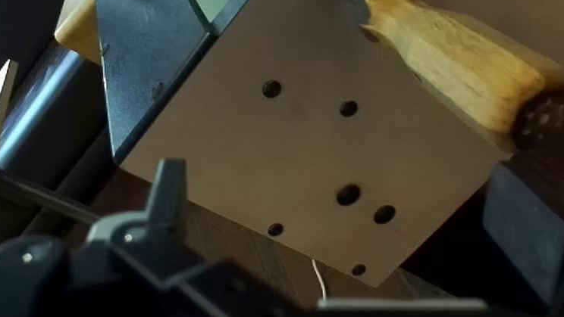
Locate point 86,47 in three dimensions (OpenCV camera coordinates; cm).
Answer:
(-68.6, -38.9, 187.3)

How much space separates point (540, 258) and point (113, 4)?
523mm

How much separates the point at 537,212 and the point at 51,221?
2662mm

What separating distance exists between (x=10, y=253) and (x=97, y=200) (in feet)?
8.66

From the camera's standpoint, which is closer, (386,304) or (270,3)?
(386,304)

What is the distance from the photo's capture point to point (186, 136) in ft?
1.29

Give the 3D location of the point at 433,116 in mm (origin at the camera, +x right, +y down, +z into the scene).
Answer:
(120, -34, 458)

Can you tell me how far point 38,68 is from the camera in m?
2.57

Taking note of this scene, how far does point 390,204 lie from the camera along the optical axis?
49.9 cm

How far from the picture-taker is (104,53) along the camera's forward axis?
1.685 feet

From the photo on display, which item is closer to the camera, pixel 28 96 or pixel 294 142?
pixel 294 142

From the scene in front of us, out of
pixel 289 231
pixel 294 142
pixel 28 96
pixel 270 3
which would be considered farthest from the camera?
pixel 28 96

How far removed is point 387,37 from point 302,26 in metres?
0.11

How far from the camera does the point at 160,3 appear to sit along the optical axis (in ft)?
1.48

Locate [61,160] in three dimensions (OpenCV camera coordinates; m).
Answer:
(-0.993, 0.009, 2.437)

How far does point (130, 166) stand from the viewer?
15.41 inches

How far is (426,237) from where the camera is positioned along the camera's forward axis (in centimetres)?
53.7

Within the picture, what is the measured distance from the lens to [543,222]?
0.14 m

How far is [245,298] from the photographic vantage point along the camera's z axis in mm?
90

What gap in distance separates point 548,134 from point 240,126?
0.23 metres

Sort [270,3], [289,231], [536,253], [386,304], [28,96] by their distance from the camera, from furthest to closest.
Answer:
1. [28,96]
2. [289,231]
3. [270,3]
4. [536,253]
5. [386,304]

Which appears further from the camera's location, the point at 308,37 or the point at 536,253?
the point at 308,37

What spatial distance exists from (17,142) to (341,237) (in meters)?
2.19
